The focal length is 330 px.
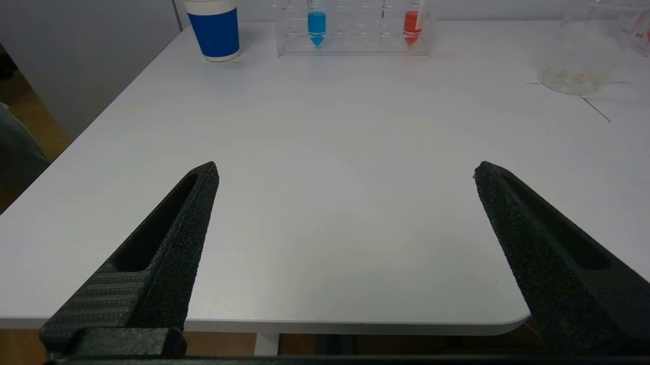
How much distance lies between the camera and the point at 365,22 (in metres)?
0.57

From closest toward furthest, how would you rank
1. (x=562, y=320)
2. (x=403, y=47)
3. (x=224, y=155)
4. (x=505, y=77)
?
(x=562, y=320) → (x=224, y=155) → (x=505, y=77) → (x=403, y=47)

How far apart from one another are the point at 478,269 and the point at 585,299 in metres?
0.19

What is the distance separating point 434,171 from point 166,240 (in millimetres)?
279

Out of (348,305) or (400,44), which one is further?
(400,44)

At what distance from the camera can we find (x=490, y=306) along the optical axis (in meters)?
0.22

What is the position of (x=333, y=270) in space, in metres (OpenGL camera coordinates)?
(0.009, -0.067, -0.241)

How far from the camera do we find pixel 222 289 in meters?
0.23

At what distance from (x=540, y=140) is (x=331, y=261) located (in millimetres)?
271

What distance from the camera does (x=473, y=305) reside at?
8.65 inches

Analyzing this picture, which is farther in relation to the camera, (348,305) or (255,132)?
(255,132)

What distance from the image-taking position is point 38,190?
312 millimetres

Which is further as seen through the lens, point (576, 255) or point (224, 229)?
point (224, 229)

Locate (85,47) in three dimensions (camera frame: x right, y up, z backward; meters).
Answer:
(-0.535, 0.301, -0.734)

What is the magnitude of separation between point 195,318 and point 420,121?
30.4 centimetres

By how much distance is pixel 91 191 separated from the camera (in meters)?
0.31

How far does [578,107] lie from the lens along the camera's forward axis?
39.9cm

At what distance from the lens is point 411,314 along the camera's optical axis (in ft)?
0.71

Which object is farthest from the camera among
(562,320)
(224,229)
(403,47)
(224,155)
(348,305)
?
(403,47)

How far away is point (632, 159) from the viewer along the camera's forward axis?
32.4 centimetres

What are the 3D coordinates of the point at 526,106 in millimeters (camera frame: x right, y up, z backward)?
(254, 92, -403)

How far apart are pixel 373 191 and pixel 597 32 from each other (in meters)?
0.35

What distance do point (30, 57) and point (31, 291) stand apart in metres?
0.79
